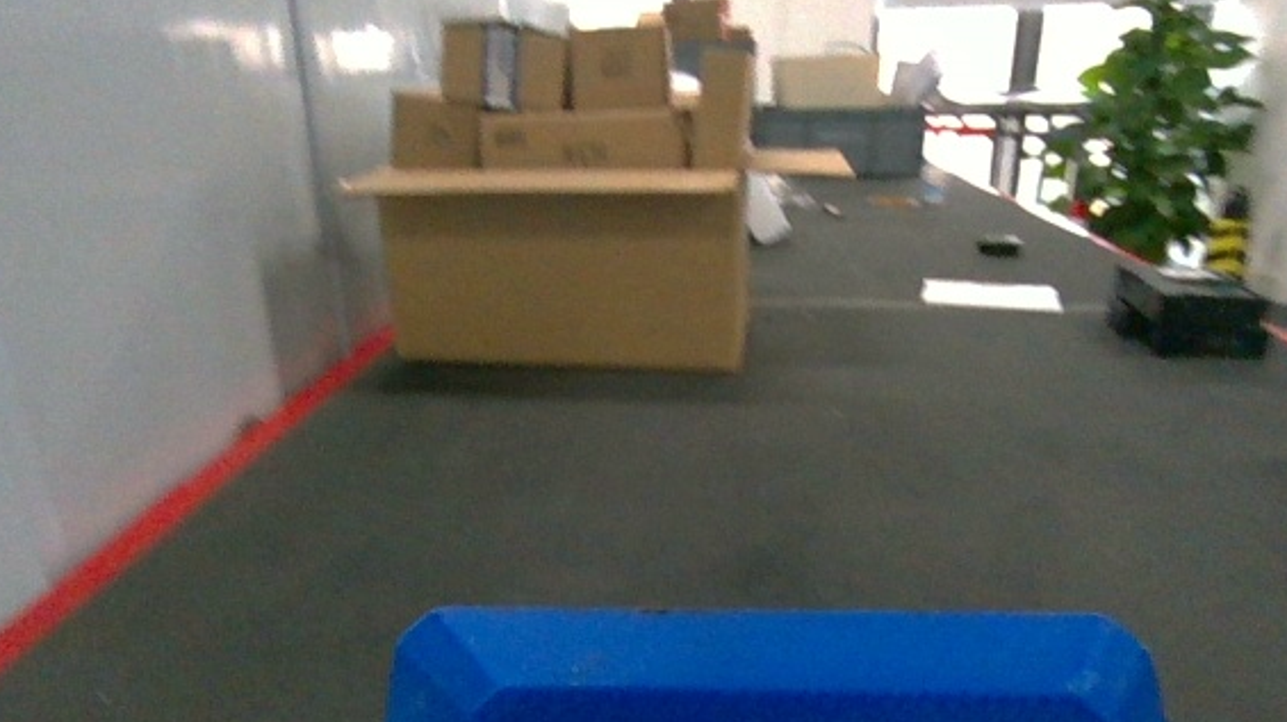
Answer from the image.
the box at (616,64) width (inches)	5
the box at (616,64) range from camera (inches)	43
